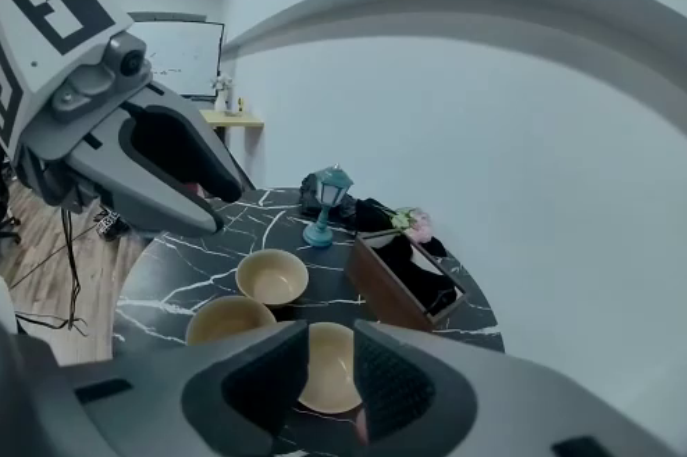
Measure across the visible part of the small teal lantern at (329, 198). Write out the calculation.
Real span ≈ 19.0 cm
Edges: (319, 246), (337, 164)
Span in pixels = √((337 − 319)² + (246 − 164)²) = 84 px
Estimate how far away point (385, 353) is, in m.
0.08
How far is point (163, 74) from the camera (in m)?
1.68
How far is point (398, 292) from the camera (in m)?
0.31
